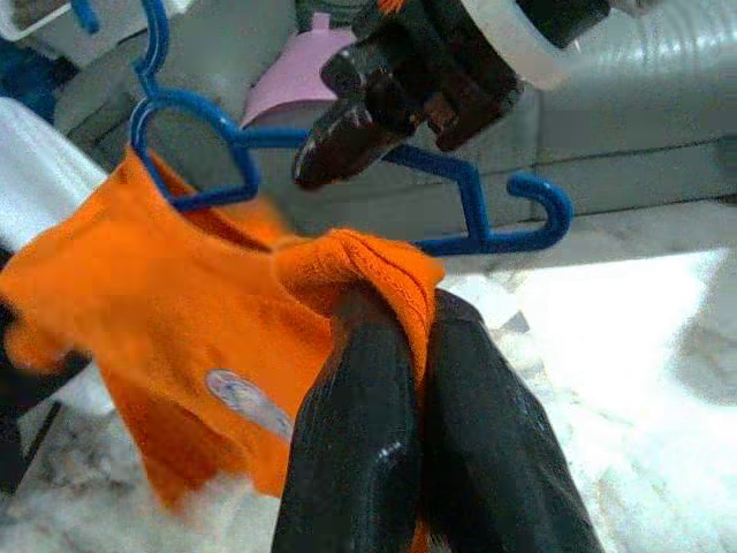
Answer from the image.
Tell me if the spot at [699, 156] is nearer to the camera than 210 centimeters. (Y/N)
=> Y.
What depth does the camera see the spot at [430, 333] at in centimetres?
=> 7.1
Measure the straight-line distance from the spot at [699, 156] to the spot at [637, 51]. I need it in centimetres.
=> 26.4
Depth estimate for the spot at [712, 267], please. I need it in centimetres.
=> 91.5
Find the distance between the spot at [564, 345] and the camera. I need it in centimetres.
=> 89.9
